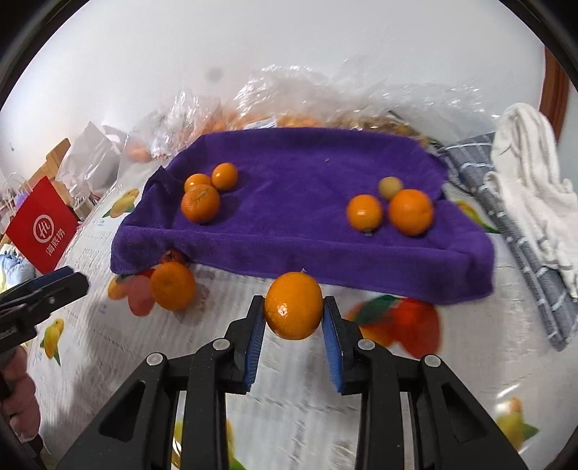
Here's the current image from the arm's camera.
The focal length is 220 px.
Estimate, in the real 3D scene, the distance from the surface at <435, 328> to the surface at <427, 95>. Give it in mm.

295

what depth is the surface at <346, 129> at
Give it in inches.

10.6

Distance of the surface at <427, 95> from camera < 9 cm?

nope

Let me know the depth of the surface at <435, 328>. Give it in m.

0.138

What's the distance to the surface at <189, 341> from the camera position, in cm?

15.0

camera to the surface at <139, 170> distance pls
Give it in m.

0.335

